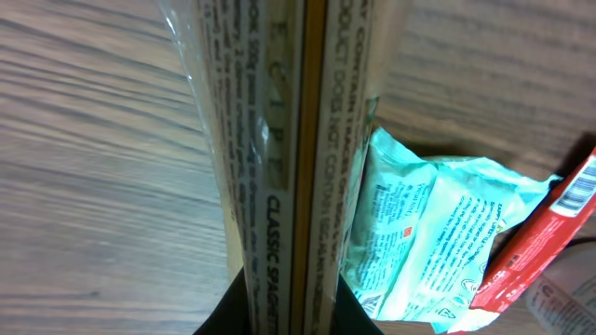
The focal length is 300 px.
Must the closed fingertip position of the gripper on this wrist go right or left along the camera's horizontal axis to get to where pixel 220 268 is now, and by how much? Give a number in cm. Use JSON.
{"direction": "left", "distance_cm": 4.5}

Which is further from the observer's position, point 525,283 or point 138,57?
point 525,283

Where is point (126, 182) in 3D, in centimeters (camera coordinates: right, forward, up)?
(-8.5, 15.1, -0.8)

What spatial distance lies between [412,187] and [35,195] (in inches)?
7.26

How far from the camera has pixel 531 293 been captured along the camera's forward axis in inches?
7.40

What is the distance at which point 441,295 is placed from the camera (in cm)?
16.4

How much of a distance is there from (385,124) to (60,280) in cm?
21.1

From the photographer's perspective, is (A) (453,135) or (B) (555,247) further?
(B) (555,247)

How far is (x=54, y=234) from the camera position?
0.542 feet

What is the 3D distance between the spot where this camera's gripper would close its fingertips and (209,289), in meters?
0.120

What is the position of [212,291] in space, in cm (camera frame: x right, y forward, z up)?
(-5.3, 19.3, -8.1)

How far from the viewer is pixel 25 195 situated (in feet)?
0.499

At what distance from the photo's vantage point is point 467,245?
0.148 m

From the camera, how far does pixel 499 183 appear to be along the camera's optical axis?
0.459ft

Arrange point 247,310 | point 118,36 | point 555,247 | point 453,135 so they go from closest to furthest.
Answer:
1. point 247,310
2. point 118,36
3. point 453,135
4. point 555,247

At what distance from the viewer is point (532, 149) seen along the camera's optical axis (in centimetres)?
15.0

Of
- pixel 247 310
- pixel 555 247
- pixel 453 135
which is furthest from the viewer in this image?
pixel 555 247

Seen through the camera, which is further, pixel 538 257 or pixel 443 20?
pixel 538 257

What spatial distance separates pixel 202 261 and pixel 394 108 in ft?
0.450

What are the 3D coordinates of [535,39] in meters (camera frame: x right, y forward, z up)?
(0.100, 0.125, 0.053)

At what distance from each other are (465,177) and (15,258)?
246 mm

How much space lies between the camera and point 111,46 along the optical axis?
12.0 cm

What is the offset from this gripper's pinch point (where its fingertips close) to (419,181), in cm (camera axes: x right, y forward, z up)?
(5.4, 3.6, 2.8)

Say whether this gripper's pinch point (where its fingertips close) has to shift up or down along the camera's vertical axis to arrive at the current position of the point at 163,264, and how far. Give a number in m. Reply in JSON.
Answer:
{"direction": "down", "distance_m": 0.024}

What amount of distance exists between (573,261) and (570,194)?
0.053 metres

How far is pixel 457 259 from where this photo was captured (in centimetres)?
15.2

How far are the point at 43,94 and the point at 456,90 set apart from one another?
0.180 metres
